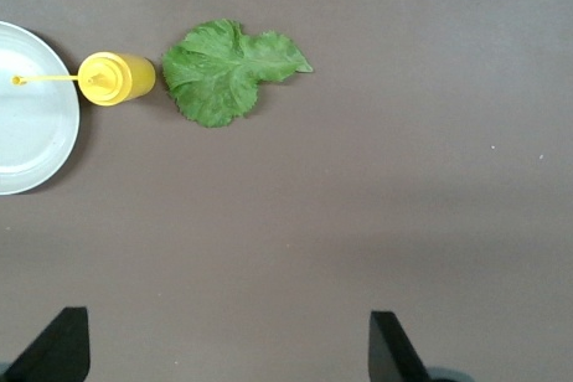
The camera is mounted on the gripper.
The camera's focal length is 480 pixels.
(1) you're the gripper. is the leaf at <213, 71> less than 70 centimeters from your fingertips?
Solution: yes
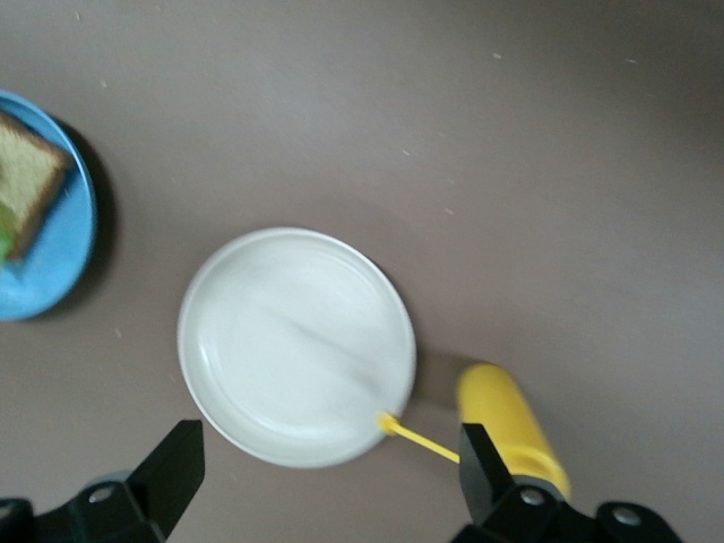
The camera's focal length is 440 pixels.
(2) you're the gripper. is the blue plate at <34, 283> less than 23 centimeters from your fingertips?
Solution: no
